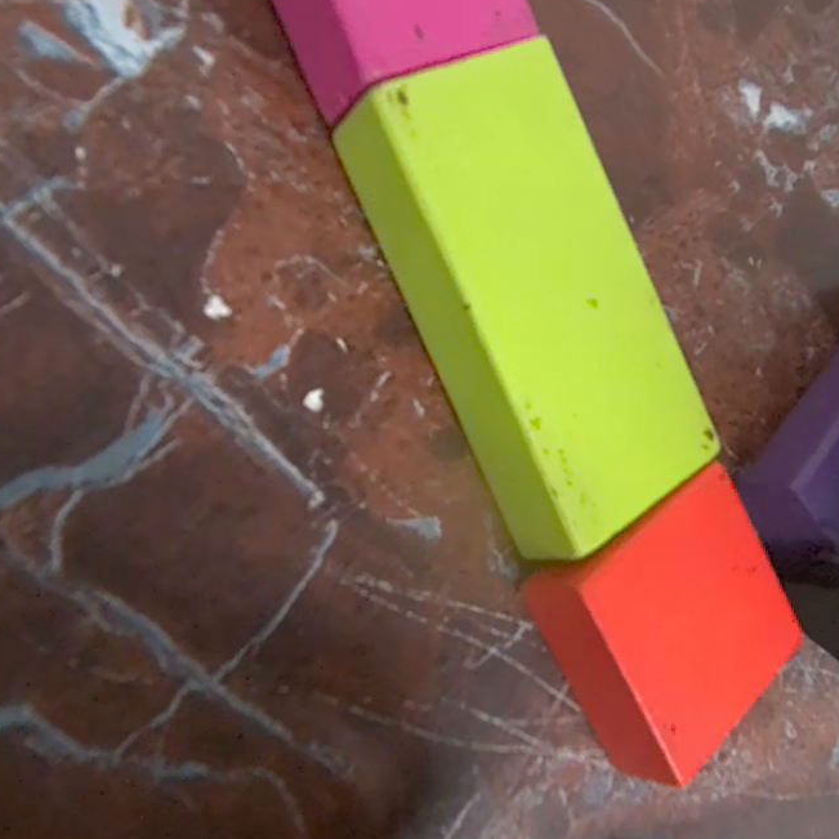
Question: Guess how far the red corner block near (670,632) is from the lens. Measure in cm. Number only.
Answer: 11.4

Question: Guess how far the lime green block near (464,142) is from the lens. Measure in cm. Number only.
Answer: 10.8

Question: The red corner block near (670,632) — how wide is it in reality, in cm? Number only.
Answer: 3.3

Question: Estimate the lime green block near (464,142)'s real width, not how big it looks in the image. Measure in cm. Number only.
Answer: 3.2

